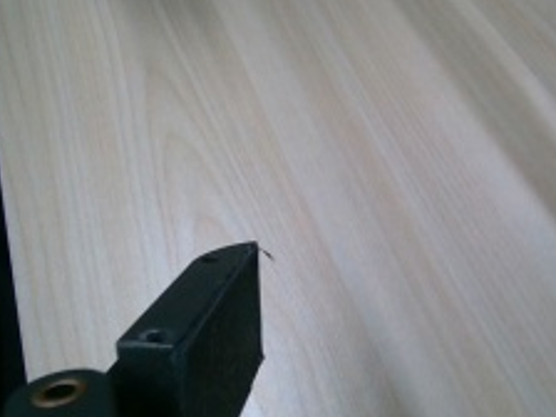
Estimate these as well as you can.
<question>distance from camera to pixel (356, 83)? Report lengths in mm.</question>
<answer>Close to 219 millimetres.</answer>
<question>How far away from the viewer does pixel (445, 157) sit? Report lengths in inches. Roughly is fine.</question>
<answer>Roughly 8 inches from the viewpoint.</answer>
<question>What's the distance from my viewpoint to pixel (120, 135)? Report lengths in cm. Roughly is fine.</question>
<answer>It's about 23 centimetres away.</answer>
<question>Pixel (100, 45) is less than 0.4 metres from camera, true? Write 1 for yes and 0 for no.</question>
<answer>1</answer>
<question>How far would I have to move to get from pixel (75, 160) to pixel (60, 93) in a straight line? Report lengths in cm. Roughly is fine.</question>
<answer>Straight line: 4 centimetres.</answer>
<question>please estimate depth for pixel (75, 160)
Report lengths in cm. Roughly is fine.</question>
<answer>Estimated at 23 centimetres.</answer>
